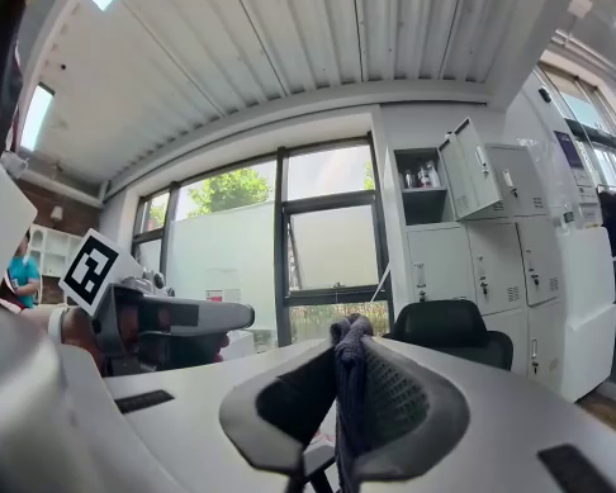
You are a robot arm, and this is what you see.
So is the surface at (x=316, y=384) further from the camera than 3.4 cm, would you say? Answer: yes
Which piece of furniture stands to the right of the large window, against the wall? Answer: A set of grey lockers stands to the right of the window.
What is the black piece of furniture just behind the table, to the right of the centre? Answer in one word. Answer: Chair
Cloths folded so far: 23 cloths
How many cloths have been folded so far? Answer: So far, 23 cloths have been folded.
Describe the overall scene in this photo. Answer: A gripper holds a dark cloth above a white table in a bright room, with another gripper bearing a black-and-white marker on the left. Behind the table are large dark-framed windows and a black chair. The ceiling is white and corrugated, and there are storage units along the wall.
